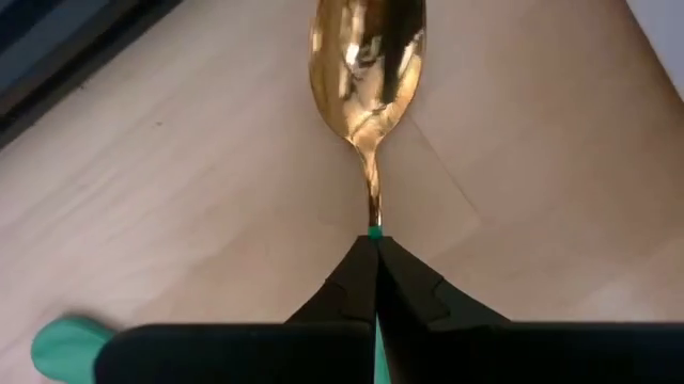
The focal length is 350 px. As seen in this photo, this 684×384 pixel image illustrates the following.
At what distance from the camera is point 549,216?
0.116m

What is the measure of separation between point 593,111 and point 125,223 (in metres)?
0.152

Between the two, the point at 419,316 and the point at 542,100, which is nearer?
the point at 419,316

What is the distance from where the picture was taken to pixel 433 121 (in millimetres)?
107

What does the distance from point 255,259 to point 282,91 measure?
2.12 inches

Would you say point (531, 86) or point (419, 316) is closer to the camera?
point (419, 316)

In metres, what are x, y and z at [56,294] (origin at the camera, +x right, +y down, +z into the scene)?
(-0.094, 0.032, 0.111)

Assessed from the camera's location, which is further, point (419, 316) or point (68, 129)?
point (68, 129)

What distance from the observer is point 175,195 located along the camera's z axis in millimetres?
107

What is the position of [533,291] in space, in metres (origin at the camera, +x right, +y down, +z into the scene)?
(0.067, 0.034, 0.121)

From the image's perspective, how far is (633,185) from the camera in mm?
115

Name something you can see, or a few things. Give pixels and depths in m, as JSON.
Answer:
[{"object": "spoon", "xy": [367, 64], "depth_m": 0.096}]

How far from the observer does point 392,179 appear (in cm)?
11.0

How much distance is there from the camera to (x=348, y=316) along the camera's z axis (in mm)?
60

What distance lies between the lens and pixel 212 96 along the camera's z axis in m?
0.102

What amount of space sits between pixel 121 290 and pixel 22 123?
0.188ft

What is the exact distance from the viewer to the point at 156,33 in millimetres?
98

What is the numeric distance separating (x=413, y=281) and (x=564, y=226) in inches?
2.88
